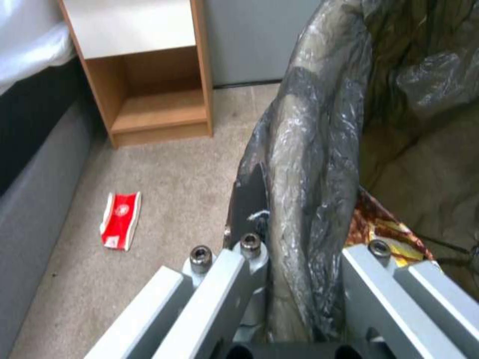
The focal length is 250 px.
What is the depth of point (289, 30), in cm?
106.2
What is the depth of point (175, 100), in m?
1.015
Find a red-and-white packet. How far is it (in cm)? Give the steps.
Position in the image: (121, 211)
Edge pixels: (103, 214), (137, 223)
Span in pixels = √((137 - 103)² + (223 - 214)²) = 35 px
True span ≈ 10.5 cm
Distance from the camera = focal length · true span / span in pixels = 250 · 10.5 / 35 = 75.0 cm
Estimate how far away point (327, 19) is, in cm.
13.4
